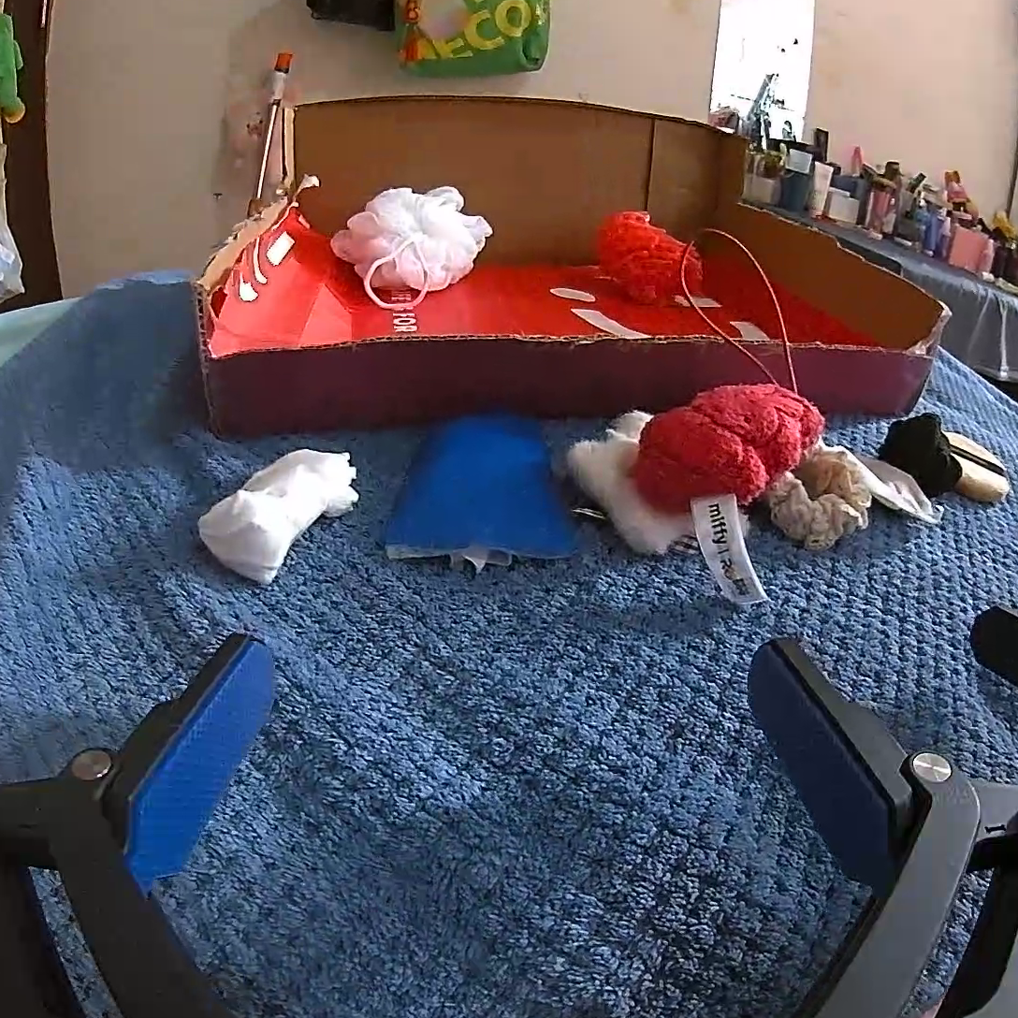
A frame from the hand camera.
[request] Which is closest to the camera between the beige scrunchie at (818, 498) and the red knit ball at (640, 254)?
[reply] the beige scrunchie
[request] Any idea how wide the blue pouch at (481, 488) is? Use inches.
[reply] roughly 2.2 inches
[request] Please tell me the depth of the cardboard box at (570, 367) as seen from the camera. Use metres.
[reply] roughly 0.211 metres
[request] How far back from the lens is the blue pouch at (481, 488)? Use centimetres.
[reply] roughly 17.7 centimetres
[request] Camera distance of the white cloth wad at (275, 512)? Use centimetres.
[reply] roughly 14.9 centimetres
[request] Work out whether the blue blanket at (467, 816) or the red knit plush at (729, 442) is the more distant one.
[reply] the red knit plush
